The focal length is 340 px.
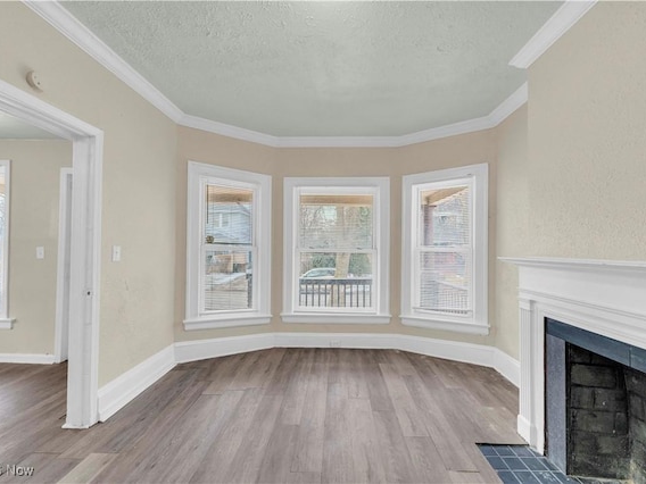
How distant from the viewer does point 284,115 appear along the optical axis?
342cm

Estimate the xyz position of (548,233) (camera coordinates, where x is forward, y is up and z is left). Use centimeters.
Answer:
(203, 5, -140)

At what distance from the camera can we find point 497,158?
336 cm

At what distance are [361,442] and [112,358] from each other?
1.91m

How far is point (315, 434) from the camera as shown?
2190mm

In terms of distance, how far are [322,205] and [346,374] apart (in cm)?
195

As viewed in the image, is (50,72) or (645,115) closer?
(645,115)

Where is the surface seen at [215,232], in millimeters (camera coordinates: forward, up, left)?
(3846, 109, 1205)

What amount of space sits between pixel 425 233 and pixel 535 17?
7.45ft

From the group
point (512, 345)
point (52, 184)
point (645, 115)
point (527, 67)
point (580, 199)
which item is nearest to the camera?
point (645, 115)

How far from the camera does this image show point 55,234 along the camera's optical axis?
3.69 meters

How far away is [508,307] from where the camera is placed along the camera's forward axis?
10.2 feet

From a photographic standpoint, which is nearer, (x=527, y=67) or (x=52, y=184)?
(x=527, y=67)

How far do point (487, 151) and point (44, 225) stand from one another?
186 inches

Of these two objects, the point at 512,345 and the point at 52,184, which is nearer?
the point at 512,345

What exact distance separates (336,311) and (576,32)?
3.26 metres

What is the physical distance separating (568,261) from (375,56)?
5.86 feet

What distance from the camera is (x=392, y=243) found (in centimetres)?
396

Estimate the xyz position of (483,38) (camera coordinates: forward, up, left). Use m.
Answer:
(2.11, 1.30, -1.03)

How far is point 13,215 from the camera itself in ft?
12.1

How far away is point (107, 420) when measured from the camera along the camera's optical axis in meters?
2.40

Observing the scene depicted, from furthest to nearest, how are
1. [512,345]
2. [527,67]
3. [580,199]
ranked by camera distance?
[512,345]
[527,67]
[580,199]

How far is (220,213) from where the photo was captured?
3875mm
